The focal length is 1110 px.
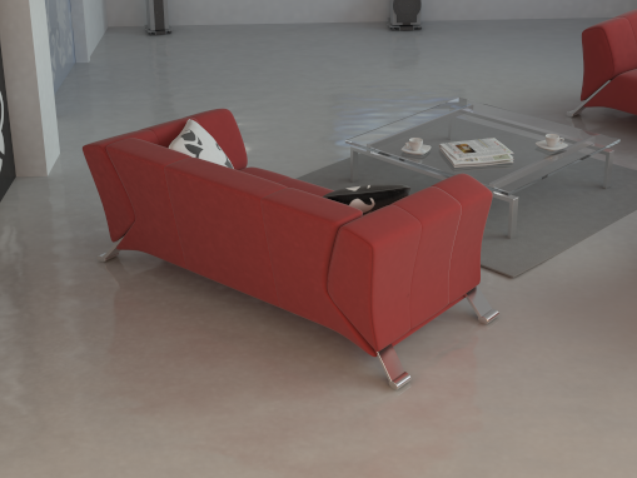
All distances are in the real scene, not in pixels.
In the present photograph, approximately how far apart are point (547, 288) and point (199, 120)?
1.95 m

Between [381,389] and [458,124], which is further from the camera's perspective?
[458,124]

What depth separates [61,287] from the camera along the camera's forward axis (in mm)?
5541

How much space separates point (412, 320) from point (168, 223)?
1256mm

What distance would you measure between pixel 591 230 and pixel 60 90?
14.2ft

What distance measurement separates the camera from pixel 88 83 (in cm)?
862

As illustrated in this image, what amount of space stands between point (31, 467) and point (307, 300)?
1.36 meters

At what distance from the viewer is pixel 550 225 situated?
6177 millimetres

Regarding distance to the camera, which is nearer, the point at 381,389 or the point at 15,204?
the point at 381,389

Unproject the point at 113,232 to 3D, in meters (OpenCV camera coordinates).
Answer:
(-1.05, -0.03, 5.63)

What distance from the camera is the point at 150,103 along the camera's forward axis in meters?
8.16

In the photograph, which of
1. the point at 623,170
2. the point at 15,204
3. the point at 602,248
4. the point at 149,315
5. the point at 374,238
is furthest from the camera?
the point at 623,170

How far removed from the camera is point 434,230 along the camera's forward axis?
4.75 metres

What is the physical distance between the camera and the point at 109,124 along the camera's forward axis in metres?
7.74

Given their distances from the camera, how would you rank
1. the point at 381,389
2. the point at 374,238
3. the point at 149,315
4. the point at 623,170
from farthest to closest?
1. the point at 623,170
2. the point at 149,315
3. the point at 381,389
4. the point at 374,238

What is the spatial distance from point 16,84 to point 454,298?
10.2ft

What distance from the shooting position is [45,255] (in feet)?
19.2

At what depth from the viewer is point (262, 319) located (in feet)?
17.2

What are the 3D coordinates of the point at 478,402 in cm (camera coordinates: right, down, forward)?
(65, 67, 465)

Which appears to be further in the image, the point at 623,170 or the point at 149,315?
the point at 623,170

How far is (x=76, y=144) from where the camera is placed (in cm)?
739

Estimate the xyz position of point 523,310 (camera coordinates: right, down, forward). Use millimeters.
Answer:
(963, 336, 5338)

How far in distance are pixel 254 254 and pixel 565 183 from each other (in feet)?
8.29
